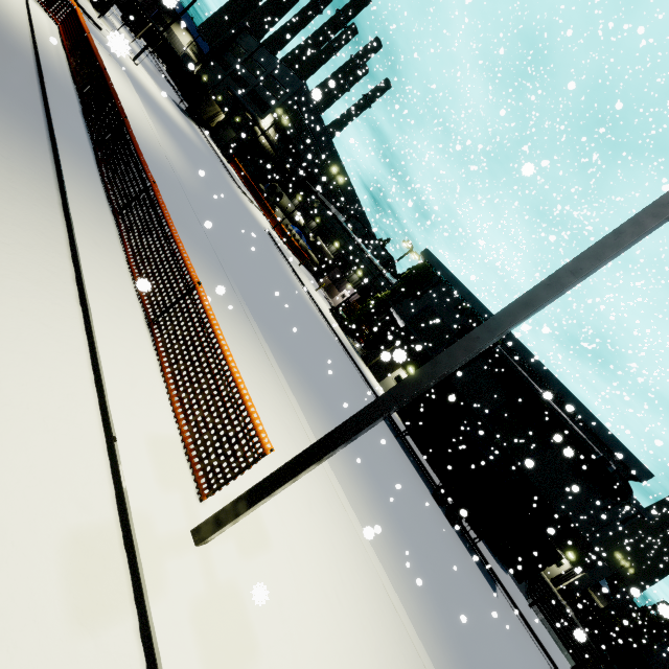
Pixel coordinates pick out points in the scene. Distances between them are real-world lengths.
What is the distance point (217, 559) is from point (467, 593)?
1257 cm

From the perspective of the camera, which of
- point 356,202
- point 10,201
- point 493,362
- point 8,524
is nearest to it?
point 8,524

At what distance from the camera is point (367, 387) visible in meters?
23.8

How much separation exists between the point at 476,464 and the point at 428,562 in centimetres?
891

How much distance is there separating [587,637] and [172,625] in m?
38.0

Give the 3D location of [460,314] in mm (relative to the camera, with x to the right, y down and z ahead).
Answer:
(10632, -1721, 28234)

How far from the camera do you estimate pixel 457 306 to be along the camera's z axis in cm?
2853

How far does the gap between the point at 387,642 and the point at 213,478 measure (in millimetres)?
4197

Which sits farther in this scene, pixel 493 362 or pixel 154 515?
pixel 493 362

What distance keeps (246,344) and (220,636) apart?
6.04 m

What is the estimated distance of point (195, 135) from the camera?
3506cm

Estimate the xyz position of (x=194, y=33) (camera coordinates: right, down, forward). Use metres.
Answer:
(-31.26, -67.33, 74.94)

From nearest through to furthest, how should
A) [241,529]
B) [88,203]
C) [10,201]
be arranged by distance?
1. [241,529]
2. [10,201]
3. [88,203]

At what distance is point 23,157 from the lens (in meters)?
5.70

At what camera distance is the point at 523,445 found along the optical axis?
78.0 feet

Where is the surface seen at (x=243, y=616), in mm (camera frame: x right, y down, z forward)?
(-953, 2934, 3484)

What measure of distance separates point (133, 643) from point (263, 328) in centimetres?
938

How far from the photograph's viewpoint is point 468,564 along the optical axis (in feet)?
49.9

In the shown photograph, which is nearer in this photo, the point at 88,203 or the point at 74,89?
the point at 88,203

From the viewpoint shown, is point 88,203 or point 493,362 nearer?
point 88,203

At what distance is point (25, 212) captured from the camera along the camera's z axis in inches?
191

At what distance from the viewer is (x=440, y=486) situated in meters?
19.8

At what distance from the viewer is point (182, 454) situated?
13.8 feet
